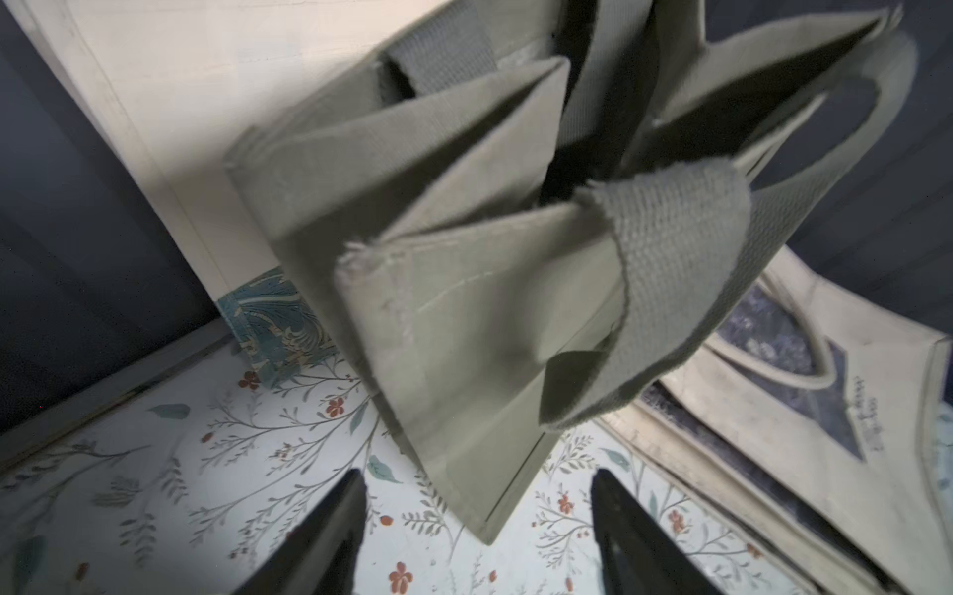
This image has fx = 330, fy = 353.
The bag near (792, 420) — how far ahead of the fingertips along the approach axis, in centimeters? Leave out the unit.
17.5

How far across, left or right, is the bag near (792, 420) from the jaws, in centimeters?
30.6 to the right

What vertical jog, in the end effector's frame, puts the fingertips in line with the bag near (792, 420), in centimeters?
15.8 down

